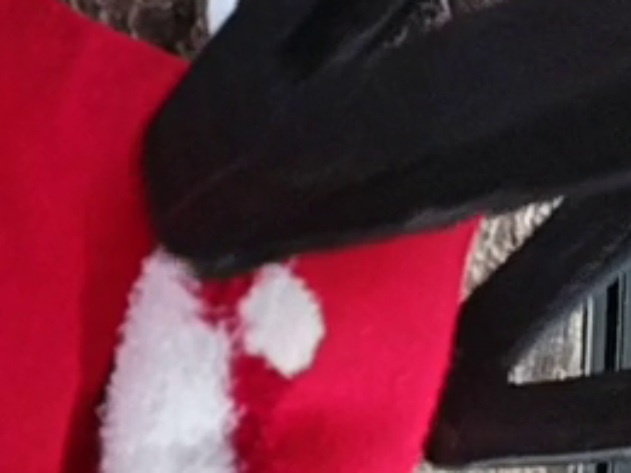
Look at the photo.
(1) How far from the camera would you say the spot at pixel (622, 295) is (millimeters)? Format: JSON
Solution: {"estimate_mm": 188}
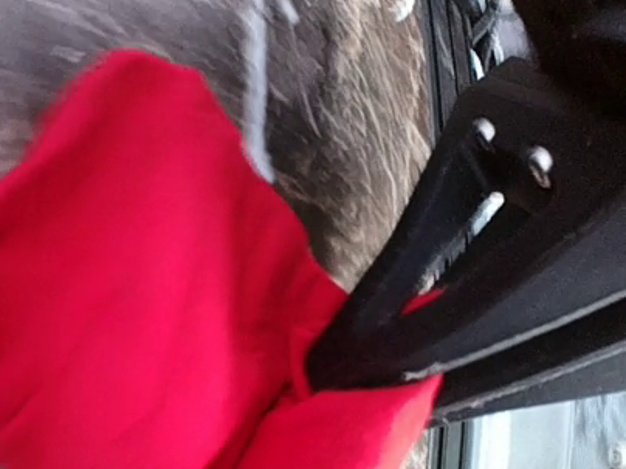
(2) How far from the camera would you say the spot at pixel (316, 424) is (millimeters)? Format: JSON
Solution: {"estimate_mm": 91}
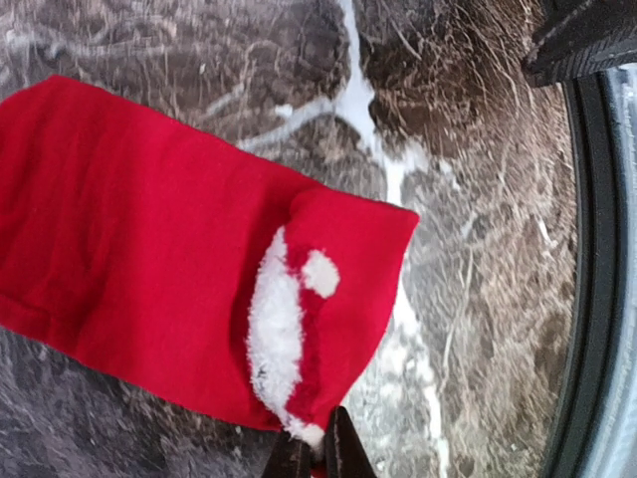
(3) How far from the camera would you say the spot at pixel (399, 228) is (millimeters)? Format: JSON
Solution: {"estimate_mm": 92}
